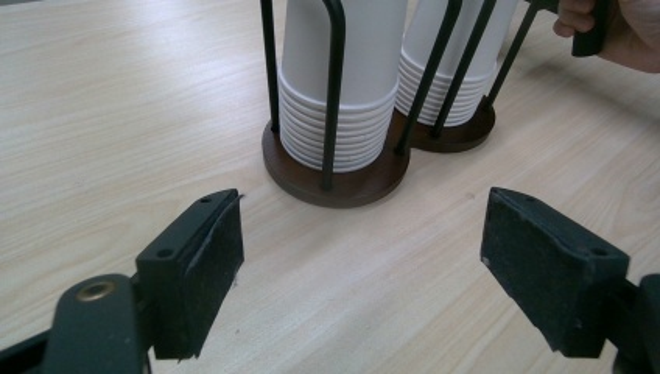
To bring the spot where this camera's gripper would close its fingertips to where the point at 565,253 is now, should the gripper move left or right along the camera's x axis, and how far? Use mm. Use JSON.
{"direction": "right", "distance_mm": 39}

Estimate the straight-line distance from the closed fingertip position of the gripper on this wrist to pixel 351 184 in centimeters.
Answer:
10.7

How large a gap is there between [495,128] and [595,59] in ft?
0.733

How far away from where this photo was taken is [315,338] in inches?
6.60

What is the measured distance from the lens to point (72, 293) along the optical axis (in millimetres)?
62

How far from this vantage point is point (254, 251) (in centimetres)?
19.6

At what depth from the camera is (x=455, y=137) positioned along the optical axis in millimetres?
261

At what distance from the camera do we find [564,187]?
25.1 cm

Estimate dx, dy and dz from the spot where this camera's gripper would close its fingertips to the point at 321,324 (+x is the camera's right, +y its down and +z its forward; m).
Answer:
(-0.014, 0.063, 0.059)

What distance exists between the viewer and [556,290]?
0.071m

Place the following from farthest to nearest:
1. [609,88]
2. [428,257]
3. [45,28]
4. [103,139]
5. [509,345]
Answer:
[609,88]
[45,28]
[103,139]
[428,257]
[509,345]

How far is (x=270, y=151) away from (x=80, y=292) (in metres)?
0.175

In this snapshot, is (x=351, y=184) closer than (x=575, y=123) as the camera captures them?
Yes

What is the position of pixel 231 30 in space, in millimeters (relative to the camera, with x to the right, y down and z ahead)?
(-108, -170, 365)

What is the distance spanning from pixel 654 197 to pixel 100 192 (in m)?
0.392

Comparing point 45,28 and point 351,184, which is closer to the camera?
point 351,184

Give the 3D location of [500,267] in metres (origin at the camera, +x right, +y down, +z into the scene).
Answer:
(0.047, 0.022, 0.092)

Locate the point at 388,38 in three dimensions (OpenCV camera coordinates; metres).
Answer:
(0.029, -0.075, 0.170)

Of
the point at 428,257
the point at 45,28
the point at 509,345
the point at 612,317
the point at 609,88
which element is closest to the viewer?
the point at 612,317

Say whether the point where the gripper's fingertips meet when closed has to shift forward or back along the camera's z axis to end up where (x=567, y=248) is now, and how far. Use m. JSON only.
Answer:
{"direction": "back", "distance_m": 0.045}

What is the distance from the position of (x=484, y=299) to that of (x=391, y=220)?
70mm

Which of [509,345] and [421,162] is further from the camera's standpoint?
[421,162]

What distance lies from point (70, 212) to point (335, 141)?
0.165 m

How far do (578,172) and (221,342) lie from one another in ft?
0.922

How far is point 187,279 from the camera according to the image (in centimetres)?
6.7

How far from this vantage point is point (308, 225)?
211 mm

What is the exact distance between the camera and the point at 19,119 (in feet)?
0.813
